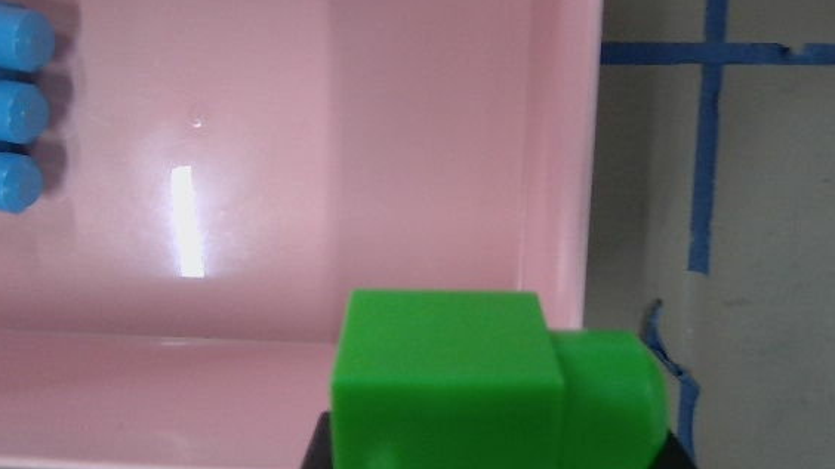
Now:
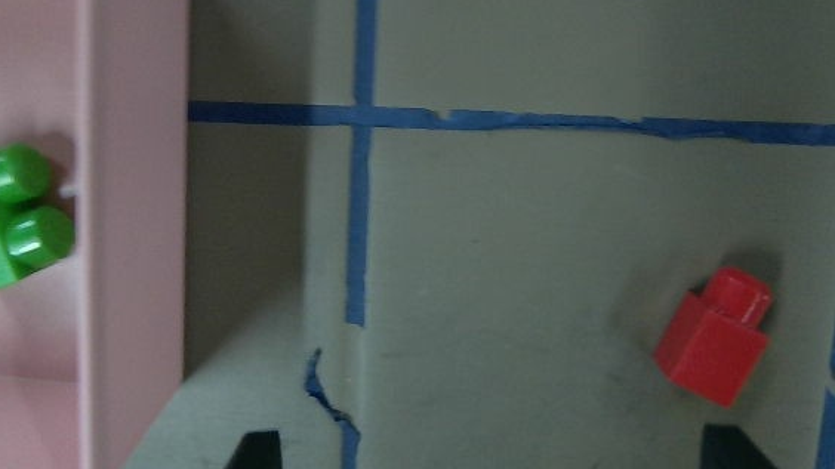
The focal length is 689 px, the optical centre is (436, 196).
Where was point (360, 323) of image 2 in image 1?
[703, 271]
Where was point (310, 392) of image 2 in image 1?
[649, 345]
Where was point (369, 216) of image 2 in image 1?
[717, 158]
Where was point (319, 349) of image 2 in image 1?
[659, 300]
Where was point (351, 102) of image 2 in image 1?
[702, 39]
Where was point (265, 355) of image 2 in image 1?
[602, 309]
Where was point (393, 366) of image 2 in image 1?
[735, 313]
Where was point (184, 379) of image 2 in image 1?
hidden
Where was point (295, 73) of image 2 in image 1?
[645, 11]
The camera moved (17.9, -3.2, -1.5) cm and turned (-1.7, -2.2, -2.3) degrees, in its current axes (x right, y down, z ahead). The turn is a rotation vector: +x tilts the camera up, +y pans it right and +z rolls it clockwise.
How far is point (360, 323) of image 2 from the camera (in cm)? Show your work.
In image 1: (703, 271)
Lens distortion: small
With the camera's turn undone = (703, 271) rotated by (1.7, 2.2, 2.3) degrees = (730, 263)
Parallax in x = 730 - 360 = 370 px
Pixels from centre = 730 - 436 = 294 px
Depth = (focal length * move right - pixels from centre * move ahead) / parallax = (689 * 17.9 - 294 * (-1.5)) / 370 = (12333.1 - (-441)) / 370 = 12774.1 / 370 = 34.5 cm
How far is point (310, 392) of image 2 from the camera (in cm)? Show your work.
In image 1: (649, 345)
Lens distortion: small
With the camera's turn undone = (649, 345) rotated by (1.7, 2.2, 2.3) degrees = (671, 334)
Parallax in x = 671 - 310 = 361 px
Pixels from centre = 671 - 436 = 235 px
Depth = (focal length * move right - pixels from centre * move ahead) / parallax = (689 * 17.9 - 235 * (-1.5)) / 361 = (12333.1 - (-352.5)) / 361 = 12685.6 / 361 = 35.1 cm
